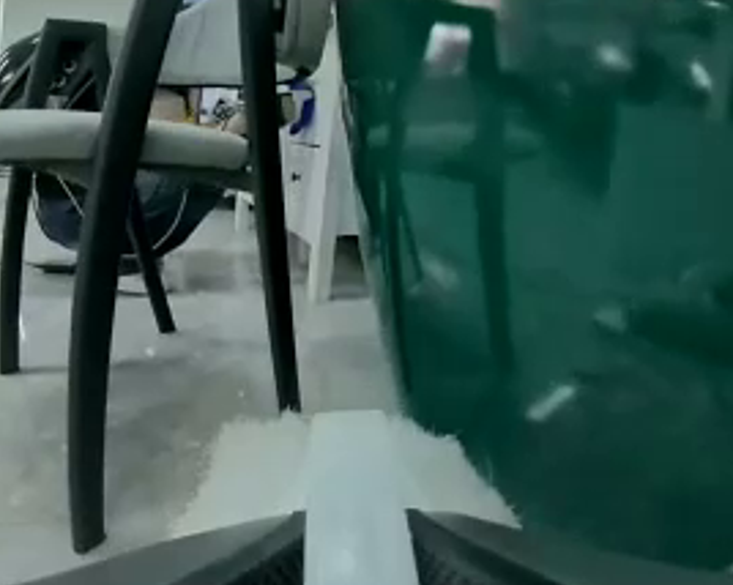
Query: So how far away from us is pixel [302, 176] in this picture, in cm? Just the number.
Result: 116.0
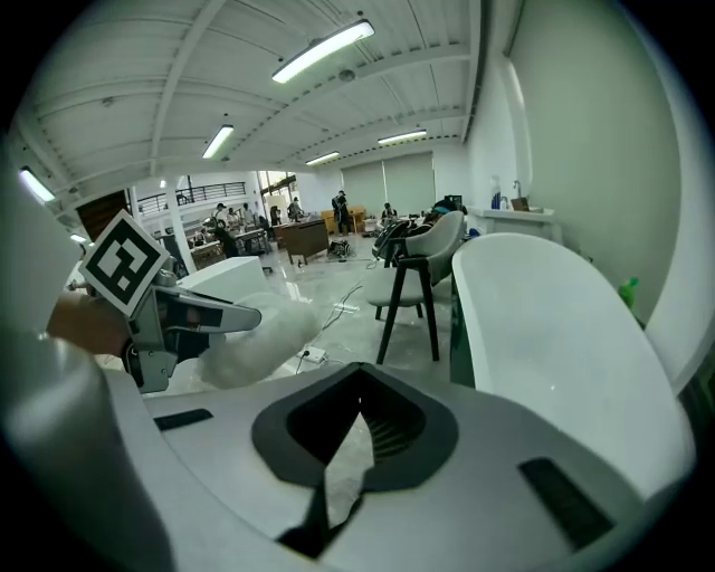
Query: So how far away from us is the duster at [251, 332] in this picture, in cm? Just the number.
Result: 16.9
